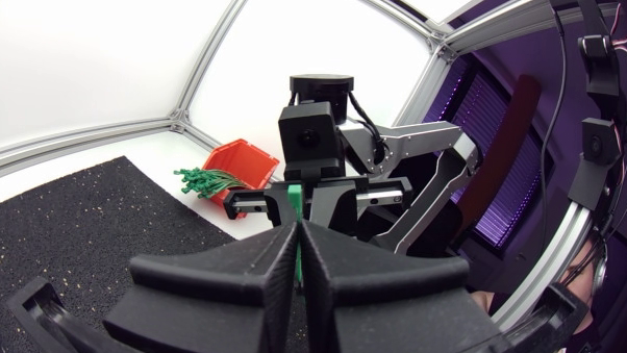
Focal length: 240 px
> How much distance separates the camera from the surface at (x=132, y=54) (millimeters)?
409 mm.
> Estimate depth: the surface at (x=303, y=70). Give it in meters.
0.729 m.
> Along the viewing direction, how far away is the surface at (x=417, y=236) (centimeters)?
43.2 cm.
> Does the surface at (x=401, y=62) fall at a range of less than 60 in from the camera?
Yes.
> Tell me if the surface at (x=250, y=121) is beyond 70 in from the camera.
No.
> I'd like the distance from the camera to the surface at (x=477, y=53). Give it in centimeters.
192.5 cm.
